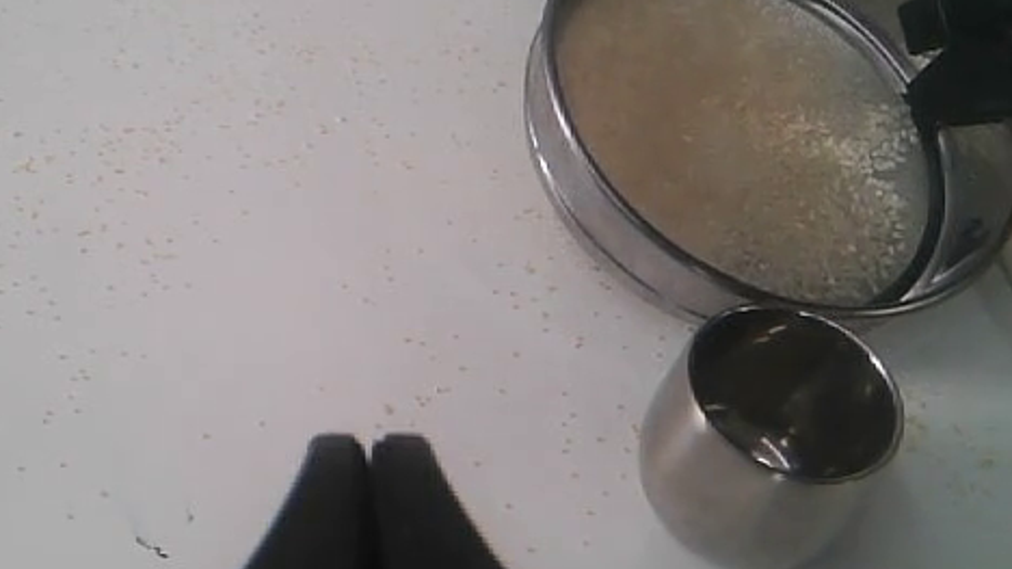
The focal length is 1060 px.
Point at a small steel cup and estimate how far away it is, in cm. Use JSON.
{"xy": [775, 418], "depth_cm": 38.9}
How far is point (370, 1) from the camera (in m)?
0.583
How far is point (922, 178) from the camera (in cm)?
49.5
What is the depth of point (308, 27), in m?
0.568
